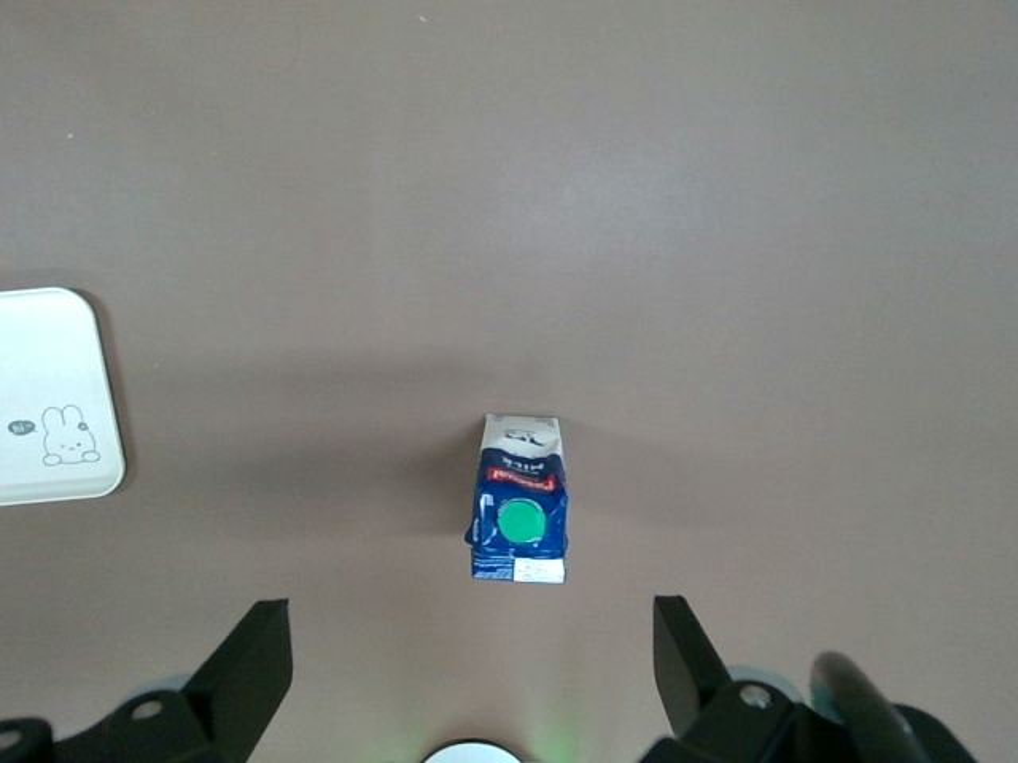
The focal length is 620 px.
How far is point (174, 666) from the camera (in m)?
0.694
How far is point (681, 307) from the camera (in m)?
0.626
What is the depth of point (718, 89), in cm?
58.8
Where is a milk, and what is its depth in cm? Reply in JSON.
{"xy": [519, 522], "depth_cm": 45.6}
